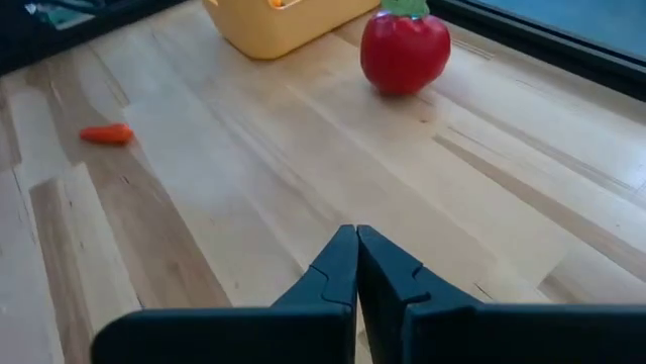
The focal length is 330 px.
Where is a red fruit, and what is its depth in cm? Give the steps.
Position in the image: (404, 49)
Edges: (360, 48), (450, 48)
Span in the image = 450 − 360 = 90 px
Physical span ≈ 6.7 cm
Distance from the camera = focal length × physical span / span in the image = 330 × 6.7 / 90 = 24.6 cm
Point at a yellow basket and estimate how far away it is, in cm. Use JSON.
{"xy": [274, 25], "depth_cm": 29.8}
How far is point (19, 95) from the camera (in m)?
0.346
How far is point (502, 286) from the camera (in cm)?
17.7
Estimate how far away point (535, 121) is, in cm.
24.6
